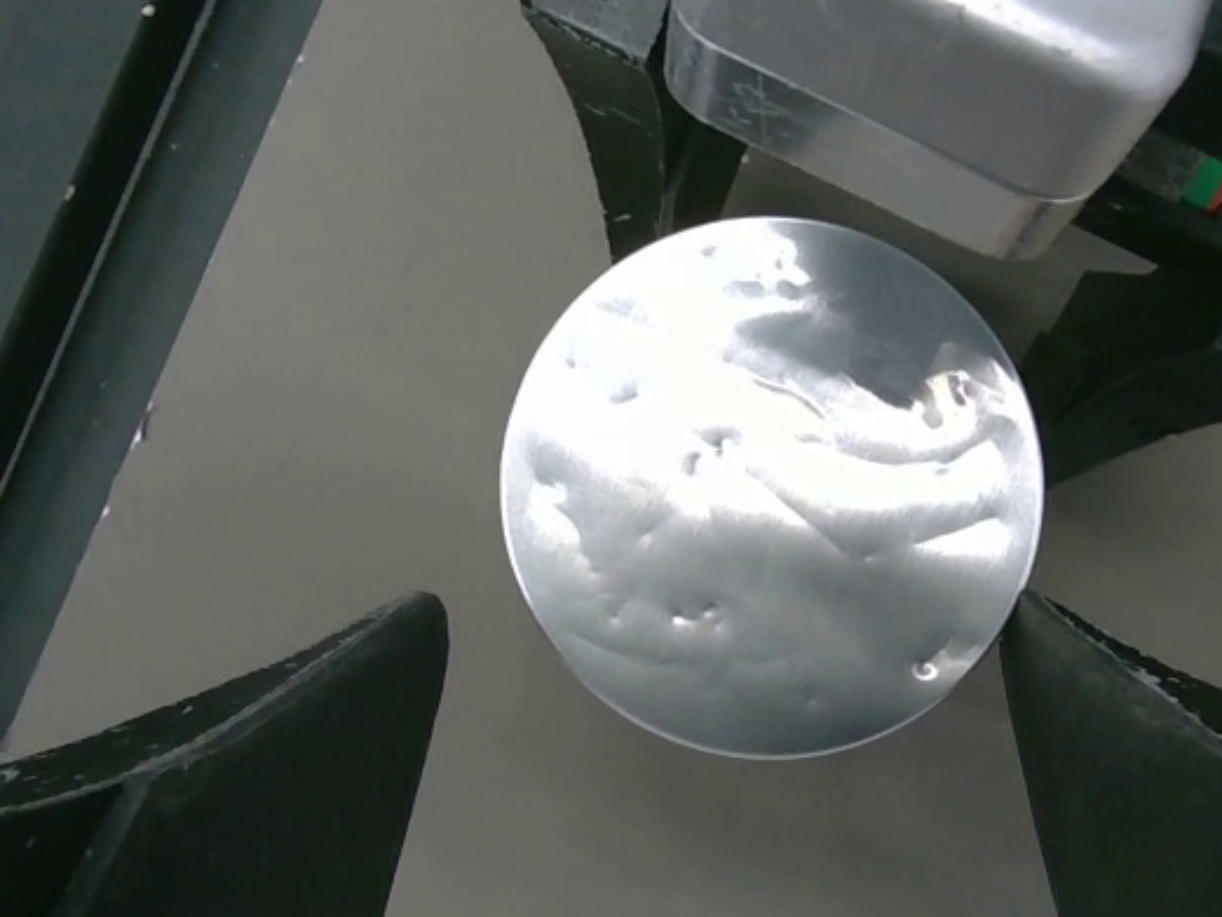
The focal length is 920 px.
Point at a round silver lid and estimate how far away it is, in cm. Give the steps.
Location: (775, 467)
Edge pixels: (503, 487), (1042, 487)
Size in pixels = 1042 - 503 = 539 px
True size: about 8.3 cm
Distance = focal length * true size / size in pixels = 920 * 8.3 / 539 = 14.2 cm
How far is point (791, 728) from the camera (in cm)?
13.7
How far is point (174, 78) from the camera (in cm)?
25.5
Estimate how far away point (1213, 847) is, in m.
0.083
